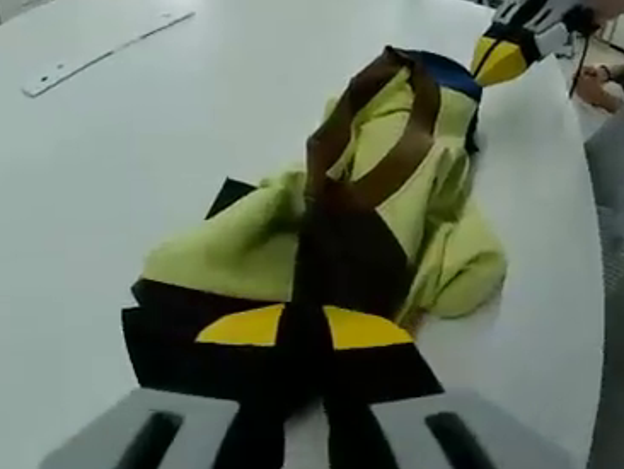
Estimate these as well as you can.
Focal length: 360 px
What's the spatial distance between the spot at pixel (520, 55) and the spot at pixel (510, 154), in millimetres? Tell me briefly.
Roughly 86 mm.

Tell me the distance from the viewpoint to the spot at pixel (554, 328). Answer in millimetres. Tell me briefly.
It's 174 mm away.

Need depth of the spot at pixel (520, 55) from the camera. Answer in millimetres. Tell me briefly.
I'd say 231 mm.

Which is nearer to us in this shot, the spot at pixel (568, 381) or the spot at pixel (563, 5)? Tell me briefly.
Pretty sure it's the spot at pixel (568, 381).

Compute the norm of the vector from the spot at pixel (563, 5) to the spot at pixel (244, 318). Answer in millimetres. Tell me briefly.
Around 335 mm, point to point.

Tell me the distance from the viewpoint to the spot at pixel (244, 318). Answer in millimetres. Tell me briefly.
Its depth is about 104 mm.

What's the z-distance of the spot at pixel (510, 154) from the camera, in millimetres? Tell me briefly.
Looks like 274 mm.

